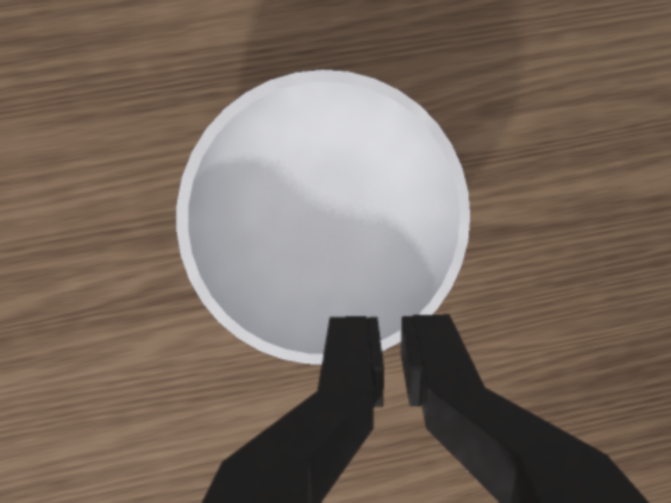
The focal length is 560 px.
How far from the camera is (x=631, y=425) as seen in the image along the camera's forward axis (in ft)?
0.702

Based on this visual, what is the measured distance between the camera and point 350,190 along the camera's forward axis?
0.600 ft

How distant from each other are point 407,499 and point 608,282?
0.109m

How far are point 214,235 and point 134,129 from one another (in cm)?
4.3

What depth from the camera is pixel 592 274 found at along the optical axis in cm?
20.2

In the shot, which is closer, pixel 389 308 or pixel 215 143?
pixel 215 143

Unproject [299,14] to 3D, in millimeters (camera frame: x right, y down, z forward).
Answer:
(-11, -75, 177)

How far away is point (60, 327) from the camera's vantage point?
0.182 meters

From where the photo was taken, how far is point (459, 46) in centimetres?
18.4

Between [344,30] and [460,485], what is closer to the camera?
[344,30]

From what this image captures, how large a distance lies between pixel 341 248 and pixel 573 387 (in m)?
0.104

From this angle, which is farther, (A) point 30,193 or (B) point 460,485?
(B) point 460,485

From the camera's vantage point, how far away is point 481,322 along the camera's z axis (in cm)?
20.0

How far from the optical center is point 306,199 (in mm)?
182

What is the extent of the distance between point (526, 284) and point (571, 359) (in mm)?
35

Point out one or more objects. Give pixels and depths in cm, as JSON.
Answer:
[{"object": "bowl", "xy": [322, 211], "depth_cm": 18.3}]

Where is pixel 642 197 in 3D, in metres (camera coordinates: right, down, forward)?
(0.110, -0.019, 0.200)

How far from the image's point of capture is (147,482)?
19.3 cm
